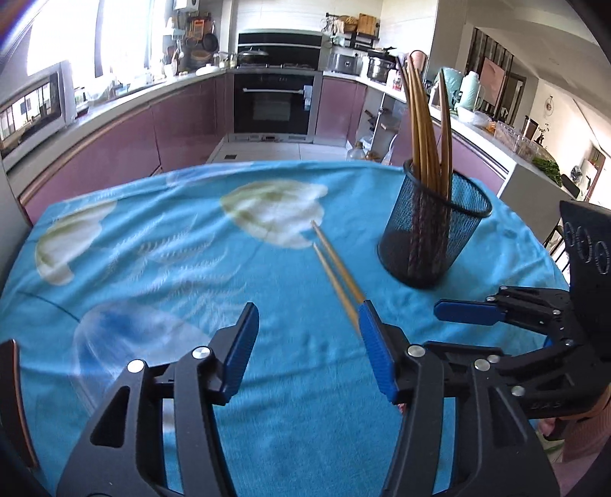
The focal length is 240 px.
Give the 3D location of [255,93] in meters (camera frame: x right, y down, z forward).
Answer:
(-0.464, -1.356, 1.730)

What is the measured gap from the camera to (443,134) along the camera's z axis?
0.177 m

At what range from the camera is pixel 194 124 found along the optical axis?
1214 millimetres

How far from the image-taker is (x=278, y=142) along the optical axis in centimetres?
210.6

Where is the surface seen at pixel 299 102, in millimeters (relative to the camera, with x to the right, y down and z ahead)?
(-73, -1297, 1839)

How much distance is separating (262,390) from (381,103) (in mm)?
1720

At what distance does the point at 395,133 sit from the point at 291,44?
1457 millimetres

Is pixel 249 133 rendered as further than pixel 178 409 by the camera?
Yes

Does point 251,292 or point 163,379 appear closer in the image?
point 163,379

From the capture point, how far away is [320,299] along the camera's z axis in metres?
0.180

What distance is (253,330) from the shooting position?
104 mm

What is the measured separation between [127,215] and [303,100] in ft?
6.766

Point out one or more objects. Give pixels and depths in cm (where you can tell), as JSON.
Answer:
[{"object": "oven", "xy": [277, 103], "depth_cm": 183.0}, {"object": "cloth-covered table", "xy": [115, 268], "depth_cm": 16.7}, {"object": "chopsticks", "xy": [336, 264], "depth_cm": 20.7}, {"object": "mesh cup", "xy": [432, 237]}]

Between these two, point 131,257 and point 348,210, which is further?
point 348,210

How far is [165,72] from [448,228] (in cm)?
220.4

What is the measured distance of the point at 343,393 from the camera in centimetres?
12.9

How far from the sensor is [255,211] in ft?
0.801

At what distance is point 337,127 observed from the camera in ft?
6.731
